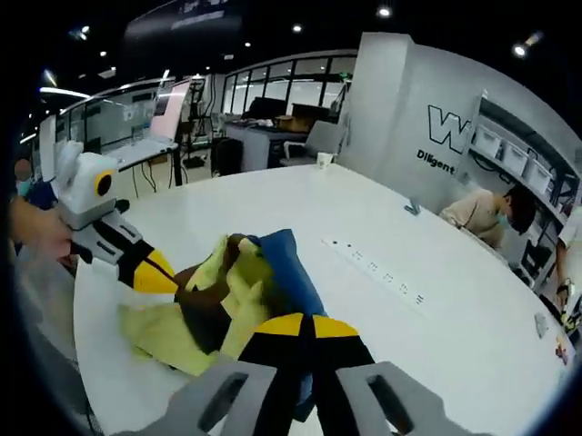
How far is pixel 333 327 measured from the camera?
9.2cm

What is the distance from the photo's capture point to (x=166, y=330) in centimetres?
13.5

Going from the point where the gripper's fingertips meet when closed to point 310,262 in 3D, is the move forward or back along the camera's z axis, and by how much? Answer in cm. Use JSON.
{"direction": "forward", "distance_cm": 11.2}

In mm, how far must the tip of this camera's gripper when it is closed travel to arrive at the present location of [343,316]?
83

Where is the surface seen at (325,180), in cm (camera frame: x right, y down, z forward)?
(5.4, -10.4, 41.4)

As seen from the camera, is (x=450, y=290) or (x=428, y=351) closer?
(x=428, y=351)

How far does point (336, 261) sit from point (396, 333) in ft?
0.41

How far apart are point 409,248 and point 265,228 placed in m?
0.24

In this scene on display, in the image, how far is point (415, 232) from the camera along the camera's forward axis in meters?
0.34

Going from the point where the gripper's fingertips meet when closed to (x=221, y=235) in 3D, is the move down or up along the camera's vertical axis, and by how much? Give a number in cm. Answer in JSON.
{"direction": "up", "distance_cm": 4.4}

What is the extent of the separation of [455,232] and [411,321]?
33.3cm

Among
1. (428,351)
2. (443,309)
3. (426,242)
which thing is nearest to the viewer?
(428,351)

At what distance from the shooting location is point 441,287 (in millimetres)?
242

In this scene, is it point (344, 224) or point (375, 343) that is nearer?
point (375, 343)

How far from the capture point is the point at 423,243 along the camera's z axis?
0.32 metres

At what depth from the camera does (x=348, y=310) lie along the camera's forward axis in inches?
7.77

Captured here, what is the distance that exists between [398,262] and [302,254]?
0.15 metres

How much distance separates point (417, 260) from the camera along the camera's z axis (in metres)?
0.28

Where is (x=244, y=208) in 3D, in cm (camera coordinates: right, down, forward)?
(-9.0, -3.0, 29.6)

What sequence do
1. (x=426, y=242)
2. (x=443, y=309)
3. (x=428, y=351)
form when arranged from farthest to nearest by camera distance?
(x=426, y=242) > (x=443, y=309) > (x=428, y=351)

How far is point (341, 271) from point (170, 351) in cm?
21.9

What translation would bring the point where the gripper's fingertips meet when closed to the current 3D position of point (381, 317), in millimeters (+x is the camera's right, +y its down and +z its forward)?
(84, 50, 66)

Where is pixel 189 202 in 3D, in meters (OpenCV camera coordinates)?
(-0.187, -0.043, 0.284)

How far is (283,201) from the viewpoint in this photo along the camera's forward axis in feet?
1.07

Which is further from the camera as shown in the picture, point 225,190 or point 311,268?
point 225,190

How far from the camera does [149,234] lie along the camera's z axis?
217 millimetres

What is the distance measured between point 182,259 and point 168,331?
9.6cm
